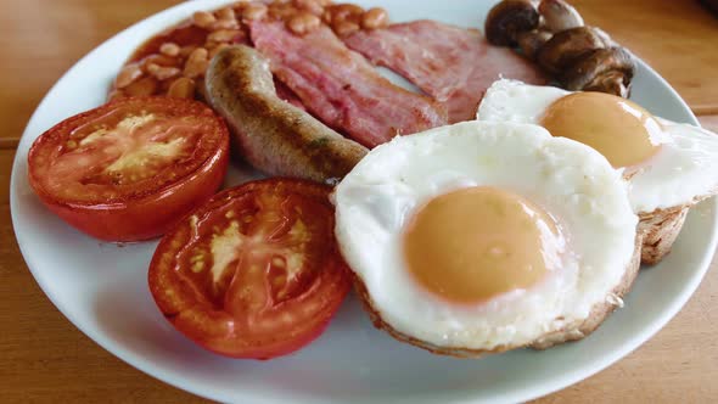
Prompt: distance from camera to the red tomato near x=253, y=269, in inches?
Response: roughly 11.3 inches

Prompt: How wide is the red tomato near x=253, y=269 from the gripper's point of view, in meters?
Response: roughly 0.064 meters

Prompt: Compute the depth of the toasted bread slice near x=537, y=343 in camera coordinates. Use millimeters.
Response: roughly 275 millimeters

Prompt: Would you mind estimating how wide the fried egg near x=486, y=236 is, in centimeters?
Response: roughly 9.7 centimeters

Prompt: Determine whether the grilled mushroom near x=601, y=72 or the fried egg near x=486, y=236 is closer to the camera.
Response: the fried egg

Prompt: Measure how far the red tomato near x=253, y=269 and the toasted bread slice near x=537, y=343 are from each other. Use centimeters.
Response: roughly 9.7 centimeters

